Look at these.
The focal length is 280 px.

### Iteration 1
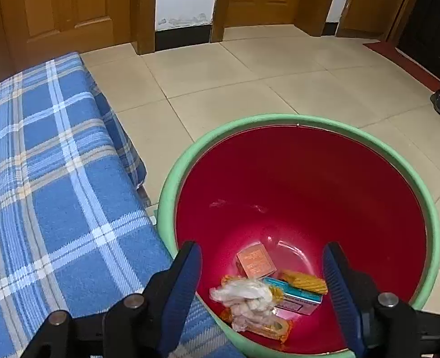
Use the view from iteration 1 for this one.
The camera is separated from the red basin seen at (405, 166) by 23.0 cm.

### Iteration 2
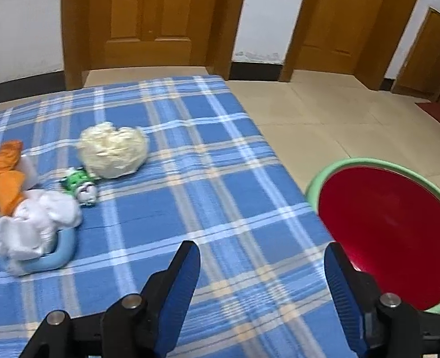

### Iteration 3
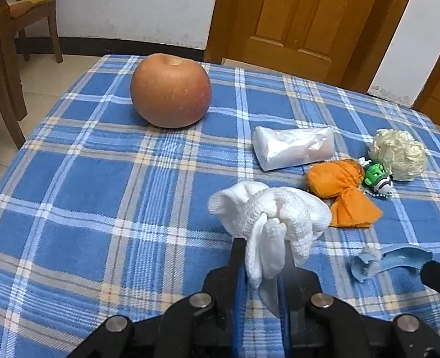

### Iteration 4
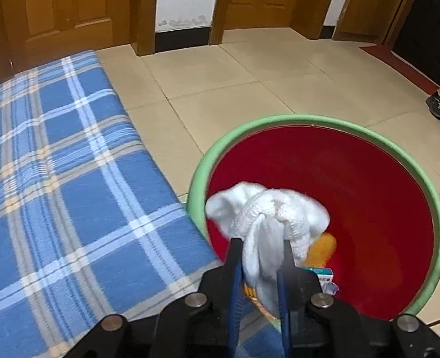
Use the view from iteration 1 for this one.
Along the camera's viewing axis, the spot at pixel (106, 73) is 128.8 cm out.
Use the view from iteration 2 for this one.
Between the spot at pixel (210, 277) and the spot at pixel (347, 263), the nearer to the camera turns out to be the spot at pixel (347, 263).
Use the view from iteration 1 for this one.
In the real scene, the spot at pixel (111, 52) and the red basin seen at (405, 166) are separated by 164.0 cm, point to point.
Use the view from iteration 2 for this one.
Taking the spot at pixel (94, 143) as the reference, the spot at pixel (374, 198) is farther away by 16.9 cm.
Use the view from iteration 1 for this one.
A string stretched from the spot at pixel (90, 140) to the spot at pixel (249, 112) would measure 102.0 cm.
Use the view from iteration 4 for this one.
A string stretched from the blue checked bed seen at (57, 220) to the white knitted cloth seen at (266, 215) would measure 14.0 cm.
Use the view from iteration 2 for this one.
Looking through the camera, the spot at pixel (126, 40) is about 149.0 cm away.
